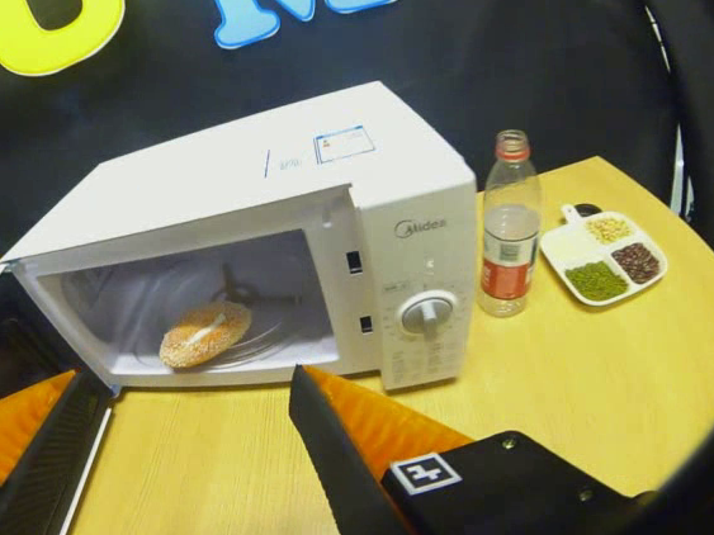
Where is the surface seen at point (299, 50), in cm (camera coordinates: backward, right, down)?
(-56.1, -6.3, -38.7)

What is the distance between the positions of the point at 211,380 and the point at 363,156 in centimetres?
30.6

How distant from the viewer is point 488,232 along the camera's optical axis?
1.322 ft

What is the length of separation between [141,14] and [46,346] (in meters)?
0.578

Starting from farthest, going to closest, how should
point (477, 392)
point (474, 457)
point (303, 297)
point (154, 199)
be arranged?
point (303, 297), point (477, 392), point (154, 199), point (474, 457)

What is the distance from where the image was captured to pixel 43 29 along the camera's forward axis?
409 millimetres

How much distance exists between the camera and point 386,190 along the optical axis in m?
0.256

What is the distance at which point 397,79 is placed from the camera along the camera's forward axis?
63.4 cm

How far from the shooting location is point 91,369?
0.384m

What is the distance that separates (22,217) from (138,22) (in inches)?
19.50

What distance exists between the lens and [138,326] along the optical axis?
0.457 m

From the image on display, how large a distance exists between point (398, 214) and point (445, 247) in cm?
4.8

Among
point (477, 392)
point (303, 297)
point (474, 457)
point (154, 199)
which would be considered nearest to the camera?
point (474, 457)

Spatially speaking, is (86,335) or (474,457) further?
(86,335)

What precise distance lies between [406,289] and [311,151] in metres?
0.155

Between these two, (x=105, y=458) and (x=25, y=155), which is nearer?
(x=105, y=458)

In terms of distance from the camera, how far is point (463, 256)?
0.953 ft

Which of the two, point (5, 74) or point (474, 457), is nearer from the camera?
point (474, 457)

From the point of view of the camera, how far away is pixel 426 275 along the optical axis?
29.7 centimetres

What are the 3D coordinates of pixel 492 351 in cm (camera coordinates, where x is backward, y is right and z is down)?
(-42.6, 15.8, 10.5)

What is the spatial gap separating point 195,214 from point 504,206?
0.932 ft

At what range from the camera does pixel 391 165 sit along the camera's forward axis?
282 millimetres

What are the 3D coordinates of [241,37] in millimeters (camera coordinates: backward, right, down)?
(-523, -150, -407)
